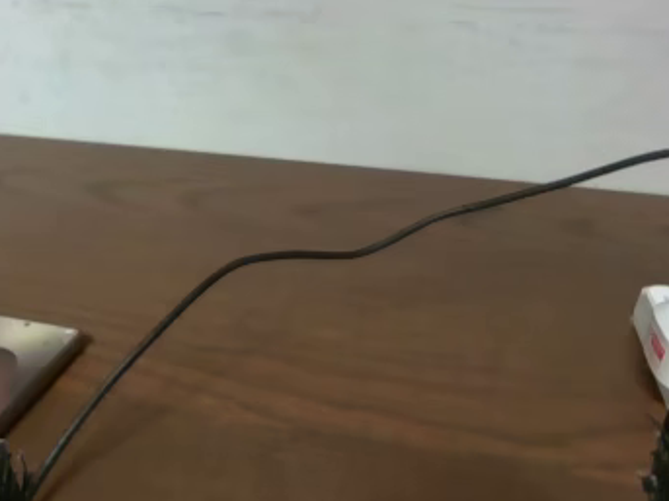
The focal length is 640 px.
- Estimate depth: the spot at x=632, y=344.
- 38.7 centimeters
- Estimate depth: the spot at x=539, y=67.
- 53.0 centimeters
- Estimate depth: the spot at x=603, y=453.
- 31.4 centimeters
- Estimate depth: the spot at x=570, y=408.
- 34.0 centimeters
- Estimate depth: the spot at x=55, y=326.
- 37.2 centimeters
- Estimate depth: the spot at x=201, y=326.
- 38.9 centimeters
